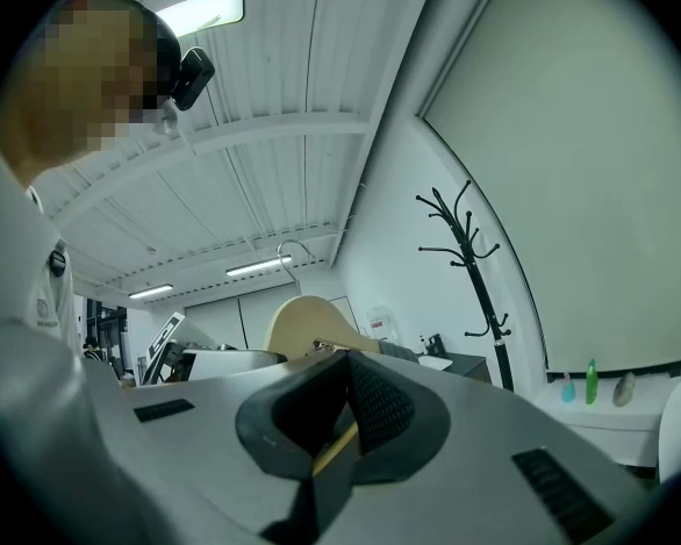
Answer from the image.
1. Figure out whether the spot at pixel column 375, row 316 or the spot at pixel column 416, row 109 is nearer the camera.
The spot at pixel column 416, row 109
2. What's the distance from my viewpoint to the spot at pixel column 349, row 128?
1.17m
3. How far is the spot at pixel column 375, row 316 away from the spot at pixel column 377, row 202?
1.38m
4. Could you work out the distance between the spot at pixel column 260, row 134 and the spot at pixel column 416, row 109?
1.21m
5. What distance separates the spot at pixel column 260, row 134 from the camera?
1.04m
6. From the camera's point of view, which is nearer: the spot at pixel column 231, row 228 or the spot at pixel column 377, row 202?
The spot at pixel column 377, row 202
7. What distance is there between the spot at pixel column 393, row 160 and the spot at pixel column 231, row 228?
2.30m
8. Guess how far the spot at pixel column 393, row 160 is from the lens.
1.32m
